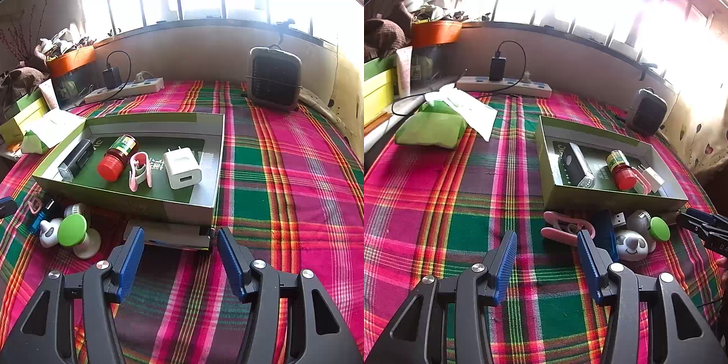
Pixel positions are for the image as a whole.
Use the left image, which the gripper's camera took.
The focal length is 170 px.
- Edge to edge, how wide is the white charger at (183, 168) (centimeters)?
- Around 3.3 centimeters
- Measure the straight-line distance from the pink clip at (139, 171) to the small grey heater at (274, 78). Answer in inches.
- Around 12.4 inches
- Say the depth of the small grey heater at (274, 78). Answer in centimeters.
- Around 25.4 centimeters
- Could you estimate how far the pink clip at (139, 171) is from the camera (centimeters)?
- Around 18.9 centimeters
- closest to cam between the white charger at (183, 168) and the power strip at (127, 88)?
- The white charger
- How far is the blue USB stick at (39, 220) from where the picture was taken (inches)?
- Around 5.8 inches
